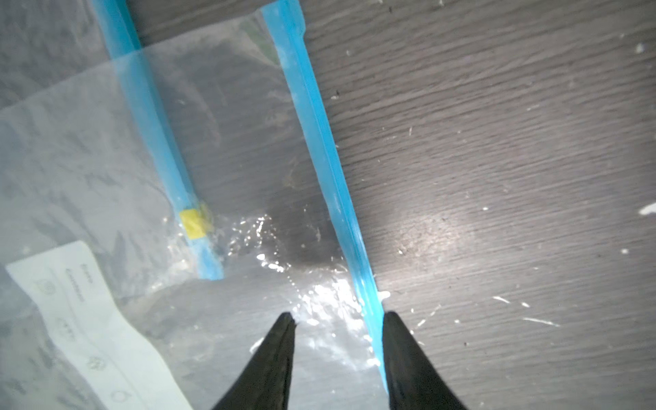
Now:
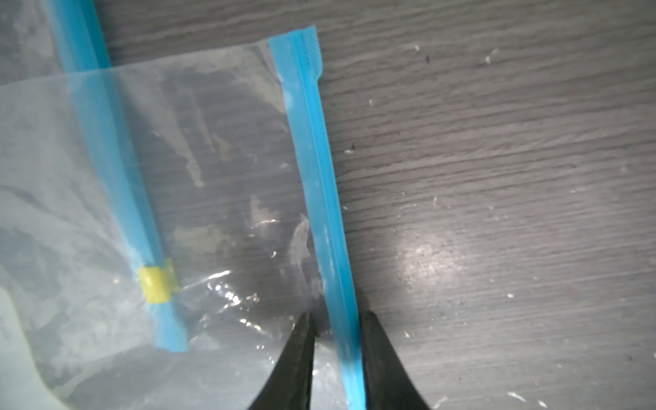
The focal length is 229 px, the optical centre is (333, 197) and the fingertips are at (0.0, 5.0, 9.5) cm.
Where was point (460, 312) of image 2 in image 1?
[443, 228]
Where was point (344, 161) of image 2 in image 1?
[331, 106]
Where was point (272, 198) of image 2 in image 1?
[278, 145]
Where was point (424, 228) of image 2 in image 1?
[404, 156]
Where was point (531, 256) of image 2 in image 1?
[499, 171]
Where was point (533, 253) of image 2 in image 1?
[500, 168]
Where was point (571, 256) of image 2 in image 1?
[534, 167]
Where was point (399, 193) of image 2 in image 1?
[379, 128]
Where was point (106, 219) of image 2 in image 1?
[155, 174]
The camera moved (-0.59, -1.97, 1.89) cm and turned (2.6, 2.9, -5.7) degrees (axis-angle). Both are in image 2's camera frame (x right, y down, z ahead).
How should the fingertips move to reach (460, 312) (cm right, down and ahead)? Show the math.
Match in image 1: (443, 228)
Lens distortion: small
Without the rotation = (443, 228) rotated by (-2.6, -2.9, 5.7) degrees = (426, 248)
Shift in y = 248 - 312 = -64 px
Pixels from centre = 248 - 197 = 51 px
Depth = (focal length * move down - pixels from centre * move ahead) / shift = (229 * (-1.97) - 51 * 1.89) / (-64) = (-451.13 - 96.39) / (-64) = -547.52 / (-64) = 8.6 cm
Right of the camera ≈ 4.7 cm
Down from the camera ≈ 4.0 cm
Offset = (right, down, depth) - fingertips = (4.7, 4.0, 8.6) - (0.0, 5.0, 9.5) = (4.7, -1.0, -0.9) cm
Between the fingers? maybe
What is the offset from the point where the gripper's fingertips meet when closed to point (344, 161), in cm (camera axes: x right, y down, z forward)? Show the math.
Match in image 1: (331, 106)
Lens distortion: small, but non-square pixels can throw off triangulation
Depth ≈ 7.7 cm
Right of the camera = (x - centre x) * depth / focal length = (344 - 333) * 7.7 / 229 = 0.4 cm
Down from the camera = (y - centre y) * depth / focal length = (161 - 197) * 7.7 / 229 = -1.2 cm
Offset = (right, down, depth) - fingertips = (0.4, -1.2, 7.7) - (0.0, 5.0, 9.5) = (0.4, -6.2, -1.8) cm
Between the fingers? no
